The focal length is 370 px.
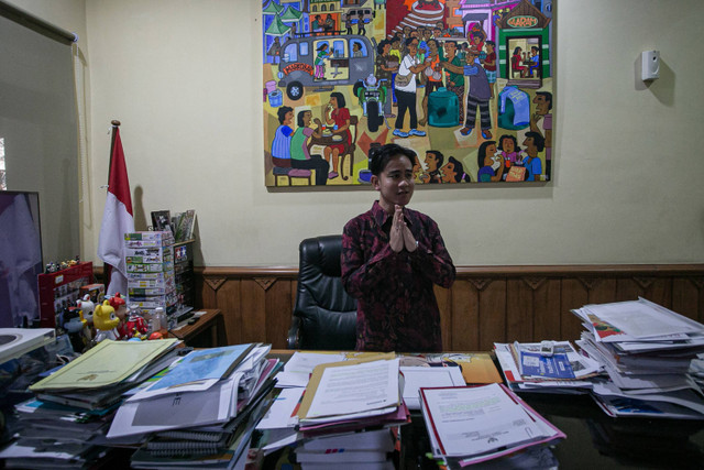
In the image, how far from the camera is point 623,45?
2.21 m

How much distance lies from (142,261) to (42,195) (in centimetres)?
71

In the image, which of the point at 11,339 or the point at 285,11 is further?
the point at 285,11

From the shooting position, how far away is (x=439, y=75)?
225 centimetres

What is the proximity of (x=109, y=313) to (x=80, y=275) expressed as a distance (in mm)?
456

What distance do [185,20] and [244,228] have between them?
140 centimetres

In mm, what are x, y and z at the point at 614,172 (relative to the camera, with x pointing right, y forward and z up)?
(1599, 2254, 382)

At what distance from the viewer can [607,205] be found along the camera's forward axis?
227 centimetres

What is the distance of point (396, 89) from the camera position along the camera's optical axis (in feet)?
7.45

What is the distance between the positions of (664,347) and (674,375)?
0.33ft

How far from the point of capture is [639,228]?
89.0 inches

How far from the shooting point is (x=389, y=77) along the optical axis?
89.4 inches

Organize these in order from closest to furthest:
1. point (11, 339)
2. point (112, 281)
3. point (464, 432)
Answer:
point (464, 432), point (11, 339), point (112, 281)

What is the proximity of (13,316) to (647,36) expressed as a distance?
3663mm

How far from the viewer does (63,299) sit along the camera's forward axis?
162cm

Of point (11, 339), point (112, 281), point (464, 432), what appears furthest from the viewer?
point (112, 281)

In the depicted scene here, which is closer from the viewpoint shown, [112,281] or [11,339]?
[11,339]

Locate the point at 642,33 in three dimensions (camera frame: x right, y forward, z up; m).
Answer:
(1.73, 2.20, 1.19)

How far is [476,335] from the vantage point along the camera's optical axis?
2.31 m

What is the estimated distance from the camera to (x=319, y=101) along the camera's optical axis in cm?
233

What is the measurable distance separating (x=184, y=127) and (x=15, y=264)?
1.21 m

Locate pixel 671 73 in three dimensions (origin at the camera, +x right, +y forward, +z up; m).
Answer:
(1.90, 2.20, 0.96)

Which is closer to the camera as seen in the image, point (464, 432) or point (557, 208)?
point (464, 432)
